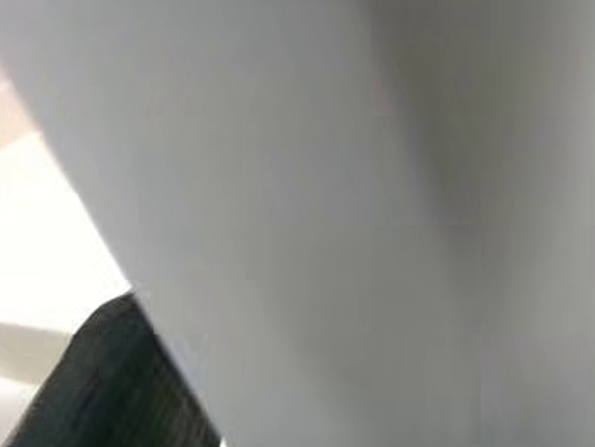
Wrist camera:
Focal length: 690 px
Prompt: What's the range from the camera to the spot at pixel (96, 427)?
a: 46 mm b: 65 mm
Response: b

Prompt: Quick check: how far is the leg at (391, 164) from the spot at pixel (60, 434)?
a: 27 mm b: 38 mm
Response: b

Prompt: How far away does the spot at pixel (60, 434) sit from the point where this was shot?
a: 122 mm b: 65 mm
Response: b

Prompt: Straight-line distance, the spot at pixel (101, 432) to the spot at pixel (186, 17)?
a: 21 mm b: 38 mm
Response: b

